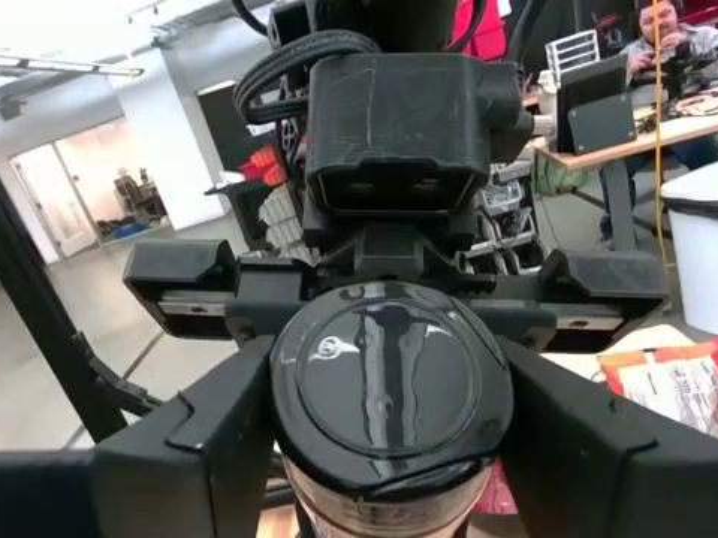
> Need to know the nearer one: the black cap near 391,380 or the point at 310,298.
The black cap near 391,380 is closest.
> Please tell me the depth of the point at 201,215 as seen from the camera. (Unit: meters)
The camera is 5.18 metres from the point at 201,215.
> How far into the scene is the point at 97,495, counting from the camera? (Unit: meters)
About 0.04 metres.
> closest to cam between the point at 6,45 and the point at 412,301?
Should be the point at 412,301.
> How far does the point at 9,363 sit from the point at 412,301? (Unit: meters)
Around 4.76 metres.
